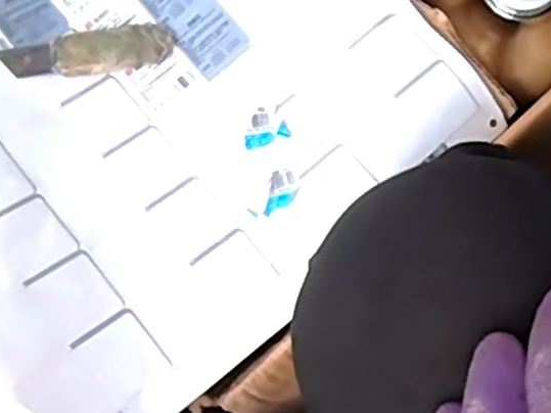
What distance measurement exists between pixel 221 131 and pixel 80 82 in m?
0.084

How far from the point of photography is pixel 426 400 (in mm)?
239

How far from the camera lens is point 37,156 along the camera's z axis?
38.9 cm

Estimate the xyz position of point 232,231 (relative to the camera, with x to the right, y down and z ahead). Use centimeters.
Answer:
(-2.3, 1.3, 39.4)

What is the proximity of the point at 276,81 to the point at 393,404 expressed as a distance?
21.1 centimetres

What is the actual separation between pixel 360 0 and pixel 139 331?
0.220m

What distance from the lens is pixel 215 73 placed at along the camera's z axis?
41.4 cm

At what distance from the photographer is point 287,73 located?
0.408m

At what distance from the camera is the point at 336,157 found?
39.7 cm

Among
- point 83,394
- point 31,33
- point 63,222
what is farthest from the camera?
point 31,33

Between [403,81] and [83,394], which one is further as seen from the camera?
[403,81]

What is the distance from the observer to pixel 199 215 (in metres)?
0.394

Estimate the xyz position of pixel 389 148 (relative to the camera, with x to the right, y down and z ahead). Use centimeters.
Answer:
(6.3, -3.2, 39.9)

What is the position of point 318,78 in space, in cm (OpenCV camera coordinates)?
(2.4, -7.2, 40.9)

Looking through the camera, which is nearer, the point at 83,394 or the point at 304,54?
the point at 83,394

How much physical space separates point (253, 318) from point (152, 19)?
18.0cm

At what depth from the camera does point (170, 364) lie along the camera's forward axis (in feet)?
1.195

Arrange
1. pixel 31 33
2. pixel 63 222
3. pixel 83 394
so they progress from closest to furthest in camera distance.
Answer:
1. pixel 83 394
2. pixel 63 222
3. pixel 31 33

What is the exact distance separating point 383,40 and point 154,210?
6.26 inches

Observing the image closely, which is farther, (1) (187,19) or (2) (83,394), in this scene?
(1) (187,19)

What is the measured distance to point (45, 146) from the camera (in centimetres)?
39.3

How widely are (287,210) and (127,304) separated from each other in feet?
0.319

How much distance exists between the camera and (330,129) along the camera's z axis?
0.400 meters
